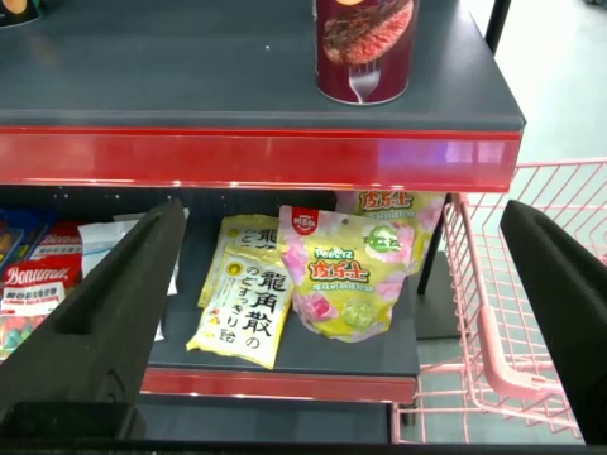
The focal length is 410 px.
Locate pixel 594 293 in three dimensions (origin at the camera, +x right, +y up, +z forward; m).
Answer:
(0.066, -0.015, 0.093)

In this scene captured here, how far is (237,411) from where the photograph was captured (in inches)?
36.84

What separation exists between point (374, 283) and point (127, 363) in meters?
0.462

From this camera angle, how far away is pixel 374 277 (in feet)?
1.722

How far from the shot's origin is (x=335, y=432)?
2.931ft

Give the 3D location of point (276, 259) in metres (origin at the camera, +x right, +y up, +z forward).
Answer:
(-0.045, -0.054, 0.683)

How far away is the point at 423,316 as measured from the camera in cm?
113.6

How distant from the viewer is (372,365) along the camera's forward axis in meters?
0.592

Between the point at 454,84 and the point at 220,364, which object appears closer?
the point at 454,84

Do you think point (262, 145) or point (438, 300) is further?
point (438, 300)

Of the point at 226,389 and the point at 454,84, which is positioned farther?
the point at 226,389

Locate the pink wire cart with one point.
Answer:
(501, 351)

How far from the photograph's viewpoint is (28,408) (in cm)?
6.6

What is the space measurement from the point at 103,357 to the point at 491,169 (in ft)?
0.860

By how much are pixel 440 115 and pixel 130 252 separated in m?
0.223

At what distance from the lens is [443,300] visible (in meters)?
1.157

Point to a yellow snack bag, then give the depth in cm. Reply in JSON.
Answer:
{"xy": [248, 303], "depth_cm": 63.2}

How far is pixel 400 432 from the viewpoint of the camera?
3.130 feet

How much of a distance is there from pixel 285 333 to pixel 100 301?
0.557 m
